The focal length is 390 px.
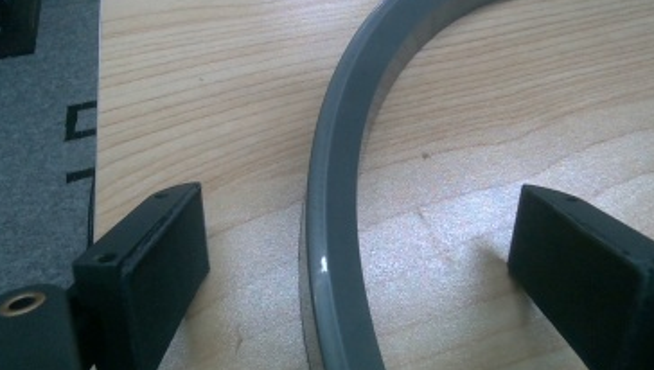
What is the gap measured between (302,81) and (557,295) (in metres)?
0.097

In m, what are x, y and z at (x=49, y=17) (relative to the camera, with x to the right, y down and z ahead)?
(-0.759, -0.459, 1.057)

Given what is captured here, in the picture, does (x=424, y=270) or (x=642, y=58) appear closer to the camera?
(x=424, y=270)

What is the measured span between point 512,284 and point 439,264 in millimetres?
19

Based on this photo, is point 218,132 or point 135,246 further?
point 218,132

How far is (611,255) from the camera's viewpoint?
64mm

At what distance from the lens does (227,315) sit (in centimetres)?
9.7

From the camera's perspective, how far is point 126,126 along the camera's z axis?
0.409ft

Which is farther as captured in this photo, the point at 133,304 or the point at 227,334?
the point at 227,334

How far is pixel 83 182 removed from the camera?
816 mm

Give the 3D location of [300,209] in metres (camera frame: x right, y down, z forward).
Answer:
(-0.007, 0.007, 0.111)

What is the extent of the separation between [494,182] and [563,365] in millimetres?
50

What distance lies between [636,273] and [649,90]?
4.23 inches

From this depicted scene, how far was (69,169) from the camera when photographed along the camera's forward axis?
2.718 ft

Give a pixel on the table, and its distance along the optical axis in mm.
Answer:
(212, 83), 134 mm

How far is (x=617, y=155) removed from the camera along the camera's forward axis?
0.398 feet

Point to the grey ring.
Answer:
(329, 243)

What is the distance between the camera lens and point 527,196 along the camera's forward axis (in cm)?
8.6

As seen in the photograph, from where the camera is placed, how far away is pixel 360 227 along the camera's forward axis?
0.109m
